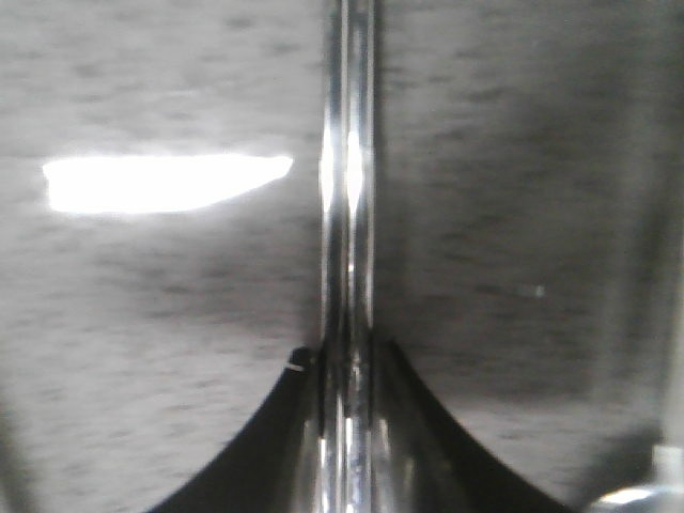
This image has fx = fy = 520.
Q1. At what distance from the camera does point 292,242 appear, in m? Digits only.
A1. 0.12

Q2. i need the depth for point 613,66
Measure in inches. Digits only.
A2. 4

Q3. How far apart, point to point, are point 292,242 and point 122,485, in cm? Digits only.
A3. 9

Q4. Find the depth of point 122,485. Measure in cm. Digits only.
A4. 14

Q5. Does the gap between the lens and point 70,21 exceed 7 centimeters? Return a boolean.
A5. True

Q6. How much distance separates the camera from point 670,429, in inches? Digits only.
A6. 5

